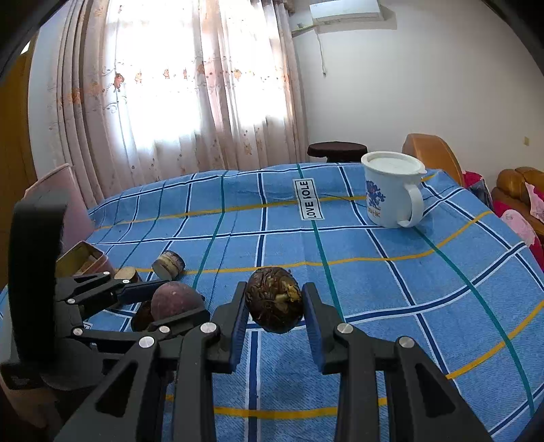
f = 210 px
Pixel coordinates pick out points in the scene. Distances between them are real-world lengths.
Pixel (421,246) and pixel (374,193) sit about ten centimetres from each other.
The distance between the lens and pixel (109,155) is eighty centimetres.
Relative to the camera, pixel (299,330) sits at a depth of sixteen centimetres.
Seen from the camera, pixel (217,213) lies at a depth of thirty-eight centimetres.
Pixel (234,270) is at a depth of twenty-four centimetres.
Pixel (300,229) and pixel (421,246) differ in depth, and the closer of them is pixel (421,246).
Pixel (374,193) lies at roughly twenty-seven centimetres from the camera.
